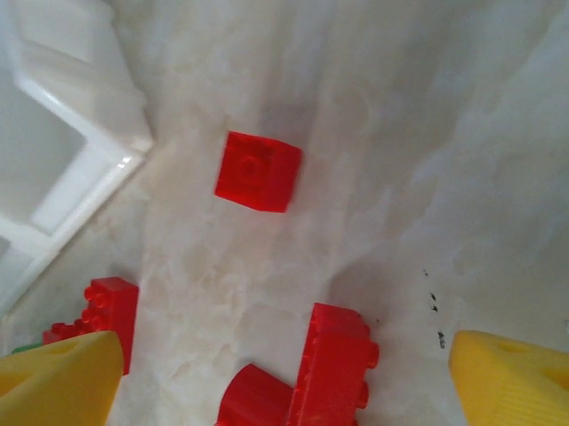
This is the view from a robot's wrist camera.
Direction to move the gripper sideways, away from the small red square brick near x=258, y=170: right.
As viewed by the camera, the longer red brick near x=336, y=359 sits, relative to the gripper fingers, on the right.
The vertical direction in the image that takes the gripper away from the longer red brick near x=336, y=359 is up.
Vertical direction in the photo, the small red square brick near x=258, y=170 to the longer red brick near x=336, y=359: down.
